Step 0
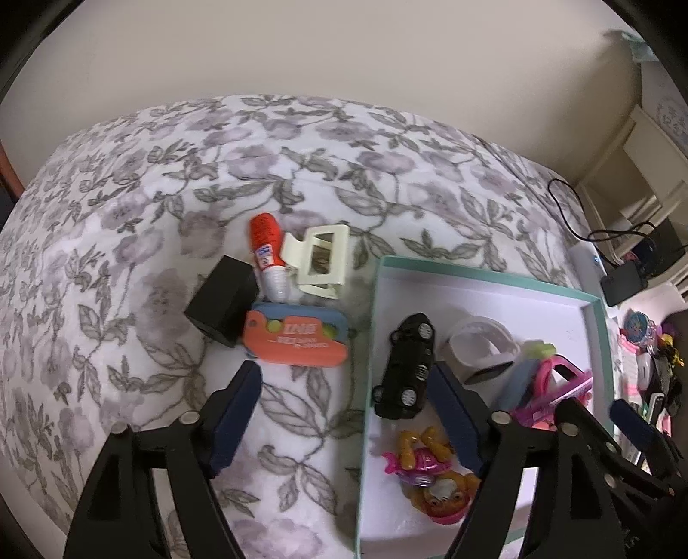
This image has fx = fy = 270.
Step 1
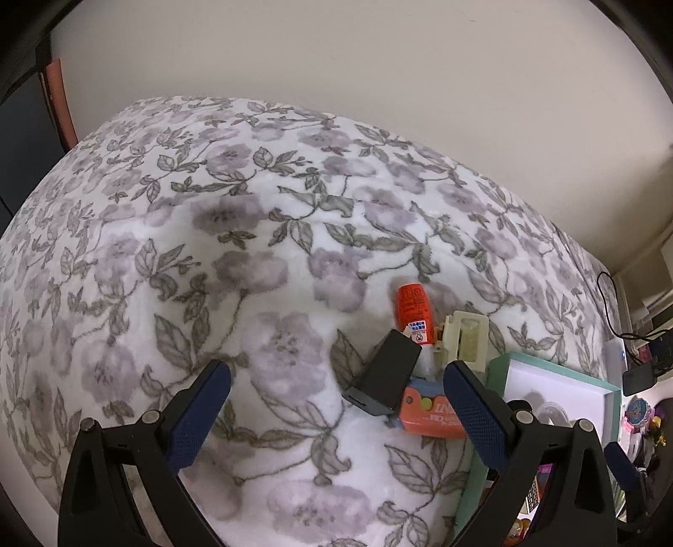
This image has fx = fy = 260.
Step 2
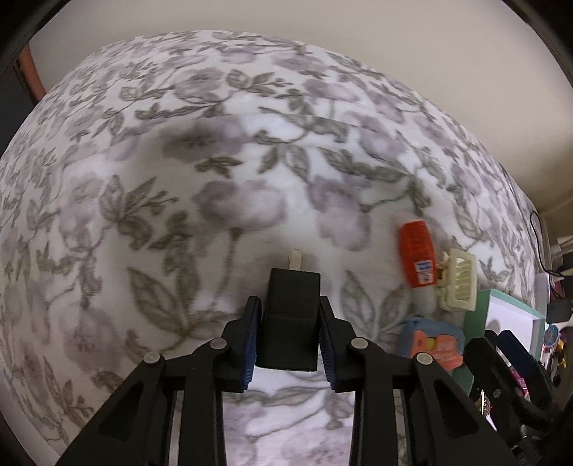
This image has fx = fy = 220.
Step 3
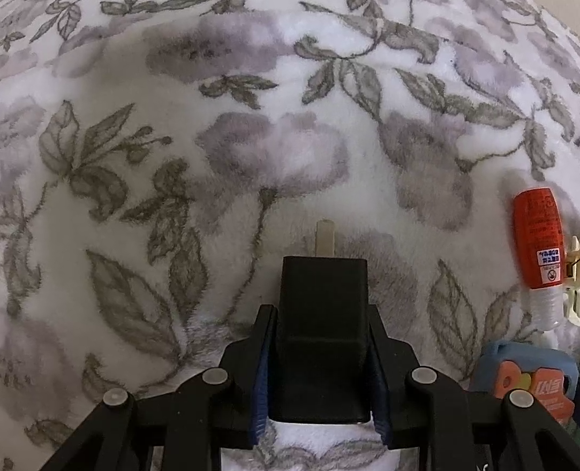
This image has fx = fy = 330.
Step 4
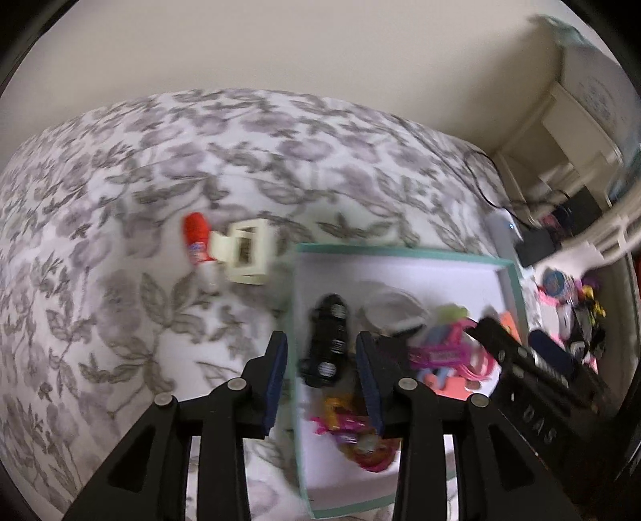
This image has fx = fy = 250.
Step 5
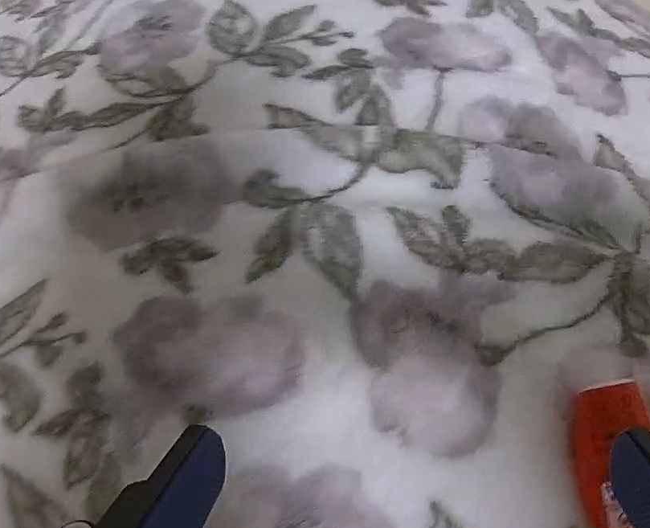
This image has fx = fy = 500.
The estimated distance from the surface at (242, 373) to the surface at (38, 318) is 88 mm.
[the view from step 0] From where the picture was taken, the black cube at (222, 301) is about 153 mm away.
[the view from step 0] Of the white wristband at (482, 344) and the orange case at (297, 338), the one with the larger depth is the white wristband.
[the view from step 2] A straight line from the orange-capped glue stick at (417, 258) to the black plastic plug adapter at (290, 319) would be 112 mm long.
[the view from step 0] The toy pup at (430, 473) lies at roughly 132 mm from the camera.
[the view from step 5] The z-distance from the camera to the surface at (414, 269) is 175 mm.
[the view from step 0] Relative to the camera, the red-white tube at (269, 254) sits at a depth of 191 mm.
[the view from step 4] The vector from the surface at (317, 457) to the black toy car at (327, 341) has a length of 105 mm.
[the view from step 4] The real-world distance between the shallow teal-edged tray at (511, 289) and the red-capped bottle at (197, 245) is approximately 373 mm.
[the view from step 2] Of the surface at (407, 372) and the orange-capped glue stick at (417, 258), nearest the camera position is the surface at (407, 372).
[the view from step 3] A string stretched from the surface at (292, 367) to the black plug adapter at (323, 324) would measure 17 mm.
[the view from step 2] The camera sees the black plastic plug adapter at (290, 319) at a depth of 100 mm.
